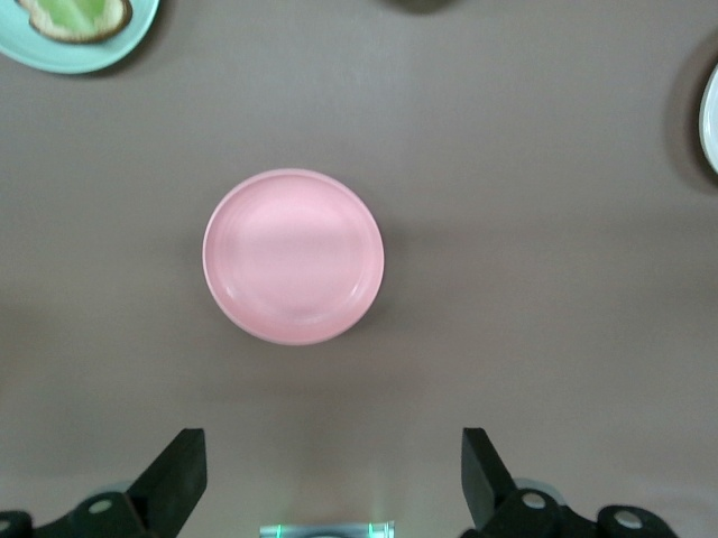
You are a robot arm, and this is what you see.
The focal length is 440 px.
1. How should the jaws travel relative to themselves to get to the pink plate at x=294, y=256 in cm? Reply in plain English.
About 6.7 cm to the left, 5.3 cm up and 33.6 cm forward.
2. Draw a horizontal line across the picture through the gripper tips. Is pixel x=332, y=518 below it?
Yes.
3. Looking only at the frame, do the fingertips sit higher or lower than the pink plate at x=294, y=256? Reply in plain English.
In the frame, the fingertips appear lower than the pink plate at x=294, y=256.
